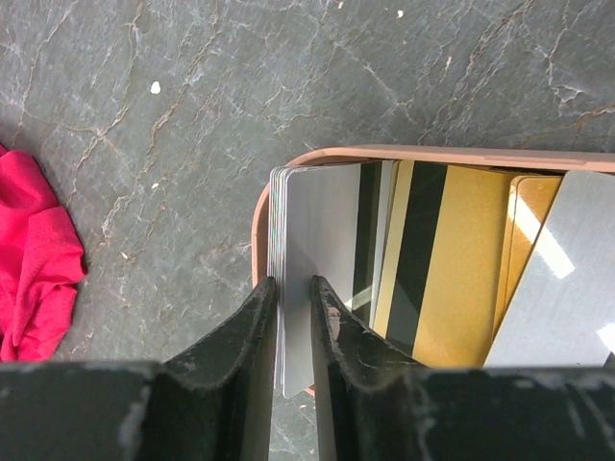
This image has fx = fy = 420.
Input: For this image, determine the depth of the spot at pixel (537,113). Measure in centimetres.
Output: Roughly 15 cm.
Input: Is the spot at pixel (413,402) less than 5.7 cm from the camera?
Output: Yep
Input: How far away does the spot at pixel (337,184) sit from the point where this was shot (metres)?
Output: Approximately 0.14 m.
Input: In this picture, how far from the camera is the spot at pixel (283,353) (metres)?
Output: Depth: 0.14 m.
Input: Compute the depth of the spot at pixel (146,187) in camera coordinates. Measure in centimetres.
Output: About 25 cm.
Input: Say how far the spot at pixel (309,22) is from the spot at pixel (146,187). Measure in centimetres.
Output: The distance is about 14 cm.
